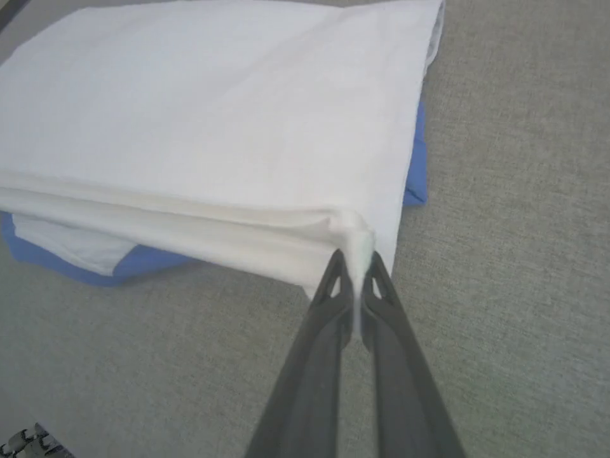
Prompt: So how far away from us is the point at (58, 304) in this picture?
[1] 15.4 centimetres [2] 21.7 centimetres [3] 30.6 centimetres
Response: 2

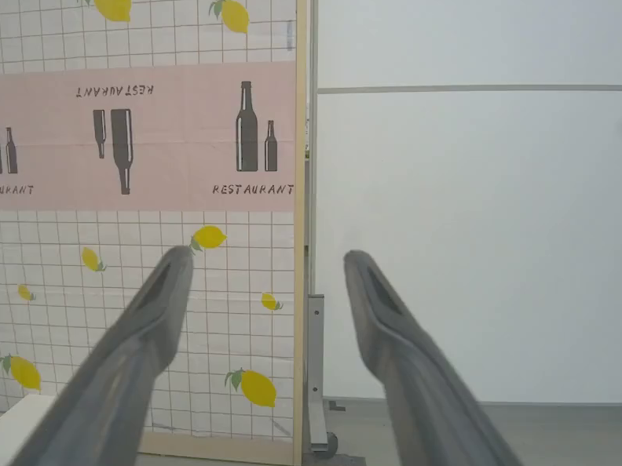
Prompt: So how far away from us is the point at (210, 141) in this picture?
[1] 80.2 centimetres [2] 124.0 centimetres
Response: 1

